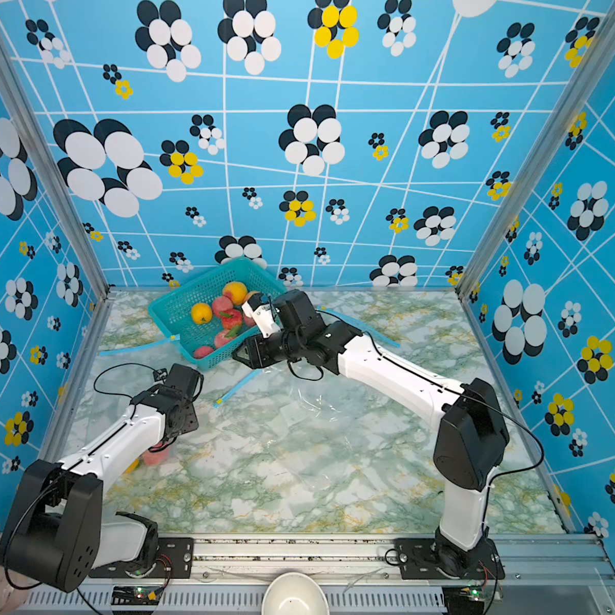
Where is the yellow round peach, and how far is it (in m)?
(202, 312), 1.102 m
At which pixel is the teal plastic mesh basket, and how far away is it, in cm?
(174, 310), 110.4 cm
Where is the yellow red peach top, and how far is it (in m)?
(234, 291), 1.142 m
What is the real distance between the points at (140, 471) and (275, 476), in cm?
31.1
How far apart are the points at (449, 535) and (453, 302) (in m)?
0.77
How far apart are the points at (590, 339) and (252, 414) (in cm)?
75.8
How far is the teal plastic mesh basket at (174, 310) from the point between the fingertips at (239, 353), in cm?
35.7
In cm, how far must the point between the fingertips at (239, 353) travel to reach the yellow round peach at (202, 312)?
31.3
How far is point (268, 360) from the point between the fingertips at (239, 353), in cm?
10.3
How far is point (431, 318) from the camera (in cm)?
115.5
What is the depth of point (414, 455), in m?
0.89
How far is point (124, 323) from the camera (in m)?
1.15
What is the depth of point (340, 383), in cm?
100.3
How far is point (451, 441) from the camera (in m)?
0.48
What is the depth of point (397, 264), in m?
1.20
